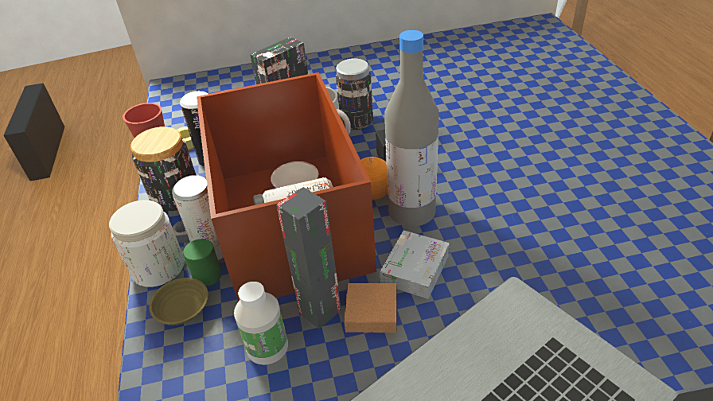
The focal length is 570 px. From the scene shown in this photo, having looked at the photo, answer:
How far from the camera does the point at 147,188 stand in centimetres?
92.3

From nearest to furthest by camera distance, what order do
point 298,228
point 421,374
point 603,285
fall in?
point 298,228
point 421,374
point 603,285

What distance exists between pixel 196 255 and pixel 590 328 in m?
0.535

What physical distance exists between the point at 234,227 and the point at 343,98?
439 mm

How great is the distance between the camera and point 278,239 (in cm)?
72.8

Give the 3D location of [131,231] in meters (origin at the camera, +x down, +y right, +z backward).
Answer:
(0.042, -0.302, -0.760)

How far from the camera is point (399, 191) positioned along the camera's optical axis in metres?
0.846

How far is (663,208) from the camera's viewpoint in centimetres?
87.9

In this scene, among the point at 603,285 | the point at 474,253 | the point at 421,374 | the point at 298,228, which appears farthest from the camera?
the point at 474,253

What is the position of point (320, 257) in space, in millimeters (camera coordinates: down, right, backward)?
(68, -44, -680)

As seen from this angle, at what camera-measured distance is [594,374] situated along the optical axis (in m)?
0.663

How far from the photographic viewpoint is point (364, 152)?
1.041 metres

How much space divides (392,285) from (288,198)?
8.39 inches

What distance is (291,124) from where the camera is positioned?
97.1 cm

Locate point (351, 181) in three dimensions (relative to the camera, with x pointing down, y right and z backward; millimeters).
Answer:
(-28, -7, -818)

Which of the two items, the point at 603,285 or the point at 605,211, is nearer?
the point at 603,285

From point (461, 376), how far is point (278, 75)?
2.005 ft

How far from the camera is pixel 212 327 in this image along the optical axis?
0.767 m

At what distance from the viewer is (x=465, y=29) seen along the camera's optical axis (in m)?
1.393

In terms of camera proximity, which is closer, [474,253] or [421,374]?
[421,374]

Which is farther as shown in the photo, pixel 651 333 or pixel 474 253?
pixel 474 253

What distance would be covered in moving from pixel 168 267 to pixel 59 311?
1416 mm

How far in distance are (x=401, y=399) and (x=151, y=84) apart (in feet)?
3.136
